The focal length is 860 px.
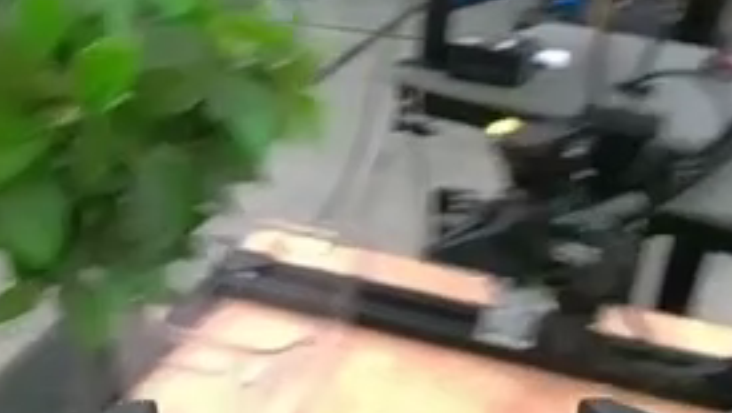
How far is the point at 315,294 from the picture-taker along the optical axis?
92.3 cm

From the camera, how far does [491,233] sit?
668mm

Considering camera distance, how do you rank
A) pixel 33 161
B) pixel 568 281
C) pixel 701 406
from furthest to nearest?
1. pixel 701 406
2. pixel 568 281
3. pixel 33 161

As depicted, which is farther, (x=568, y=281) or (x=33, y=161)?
(x=568, y=281)

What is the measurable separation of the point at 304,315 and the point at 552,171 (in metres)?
0.33

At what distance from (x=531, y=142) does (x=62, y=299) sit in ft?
1.34

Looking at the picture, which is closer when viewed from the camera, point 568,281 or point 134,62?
point 134,62

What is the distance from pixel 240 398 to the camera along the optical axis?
29.70 inches

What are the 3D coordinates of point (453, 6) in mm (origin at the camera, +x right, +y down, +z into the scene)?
(118, -275, 1242)

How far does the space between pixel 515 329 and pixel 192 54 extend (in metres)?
0.59

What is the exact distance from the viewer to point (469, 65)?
1278 millimetres

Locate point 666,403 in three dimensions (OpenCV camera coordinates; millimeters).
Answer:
(279, 186, 826)

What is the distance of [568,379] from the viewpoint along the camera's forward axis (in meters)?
0.84

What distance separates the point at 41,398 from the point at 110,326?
40.2 centimetres

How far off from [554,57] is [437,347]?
653 mm

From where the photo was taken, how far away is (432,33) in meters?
1.26

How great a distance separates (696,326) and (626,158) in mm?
322

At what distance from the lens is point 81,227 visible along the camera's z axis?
33.7cm

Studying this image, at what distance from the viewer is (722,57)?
1.55m

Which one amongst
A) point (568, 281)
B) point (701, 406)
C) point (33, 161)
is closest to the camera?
point (33, 161)

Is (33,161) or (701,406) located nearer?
(33,161)

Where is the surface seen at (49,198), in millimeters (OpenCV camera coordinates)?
(-123, -3, 324)

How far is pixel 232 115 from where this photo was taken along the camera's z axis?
36.6 centimetres
